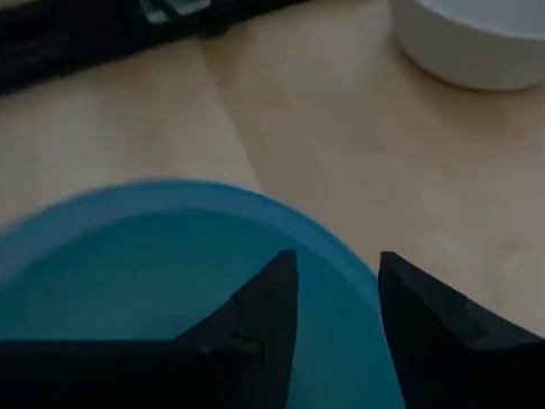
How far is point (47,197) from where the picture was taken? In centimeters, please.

Approximately 24.2 centimeters.

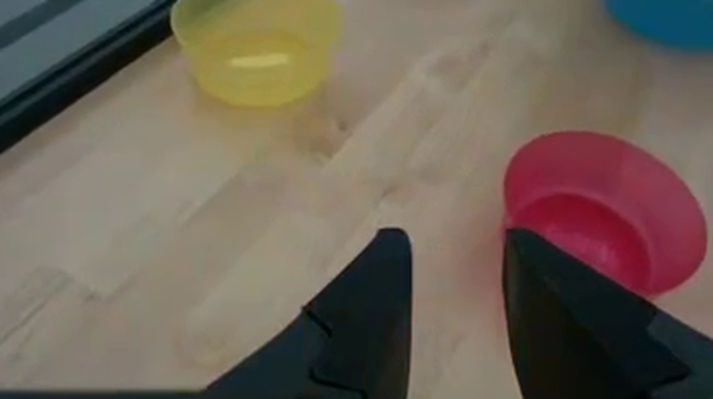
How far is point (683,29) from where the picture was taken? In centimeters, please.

Approximately 51.6 centimeters.

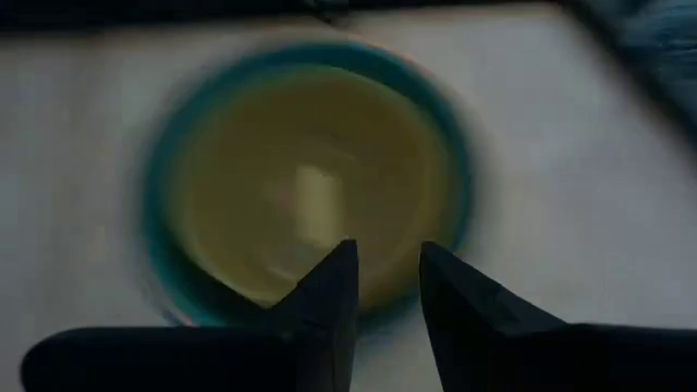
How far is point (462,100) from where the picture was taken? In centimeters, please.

Approximately 34.4 centimeters.

